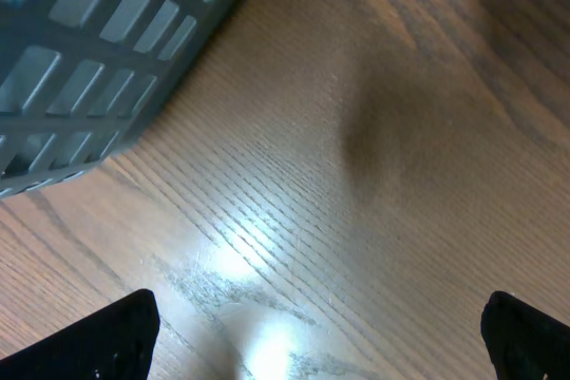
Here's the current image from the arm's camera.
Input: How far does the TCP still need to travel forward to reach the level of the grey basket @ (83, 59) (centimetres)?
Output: Looks like 6.2 centimeters.
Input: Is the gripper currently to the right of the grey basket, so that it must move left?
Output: Yes
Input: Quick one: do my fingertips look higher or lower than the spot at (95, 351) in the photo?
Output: The fingertips are higher in the photo.
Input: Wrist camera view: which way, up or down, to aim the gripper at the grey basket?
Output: In the picture, up.
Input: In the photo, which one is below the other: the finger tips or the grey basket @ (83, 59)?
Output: The finger tips appear below the grey basket @ (83, 59) in the photo.
